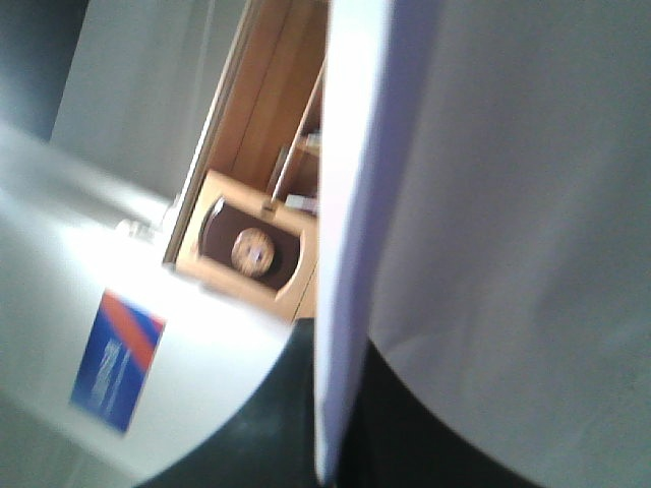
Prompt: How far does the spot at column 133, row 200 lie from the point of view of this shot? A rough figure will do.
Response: Roughly 228cm from the viewpoint.

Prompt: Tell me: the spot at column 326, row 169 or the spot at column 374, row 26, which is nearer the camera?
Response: the spot at column 374, row 26

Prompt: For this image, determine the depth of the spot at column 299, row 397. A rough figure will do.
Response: Its depth is about 7cm.

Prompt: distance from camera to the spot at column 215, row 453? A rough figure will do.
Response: 6cm.

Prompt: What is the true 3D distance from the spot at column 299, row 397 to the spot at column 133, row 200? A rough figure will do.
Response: Roughly 237cm.

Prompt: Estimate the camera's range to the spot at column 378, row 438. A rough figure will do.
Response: About 6cm from the camera.

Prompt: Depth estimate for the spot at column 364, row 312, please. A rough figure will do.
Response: Roughly 7cm from the viewpoint.

